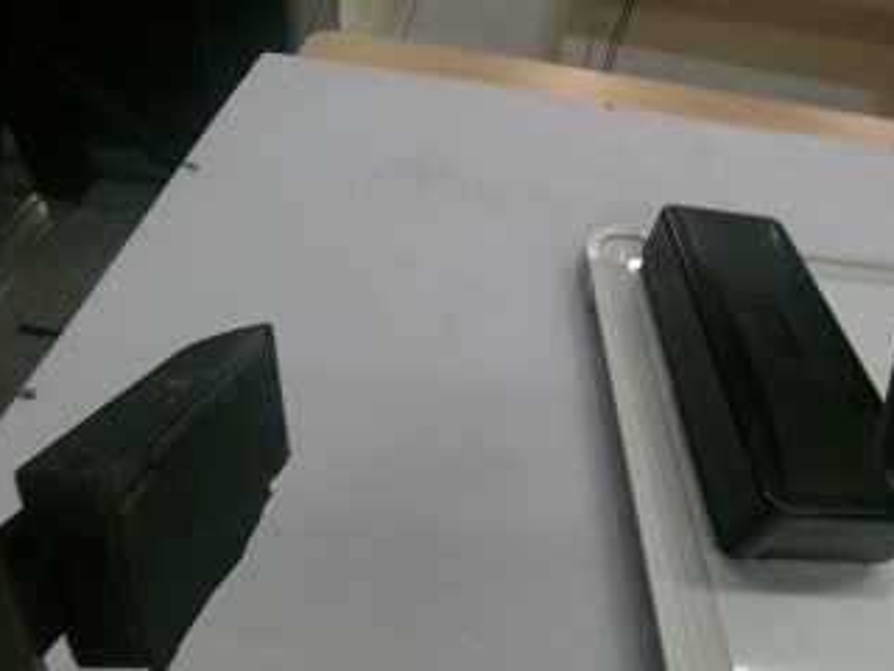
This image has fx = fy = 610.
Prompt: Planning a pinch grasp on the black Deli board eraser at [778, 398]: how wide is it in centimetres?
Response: 5.4 centimetres or so.

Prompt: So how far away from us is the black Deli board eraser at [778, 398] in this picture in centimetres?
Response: I'd say 16.3 centimetres.

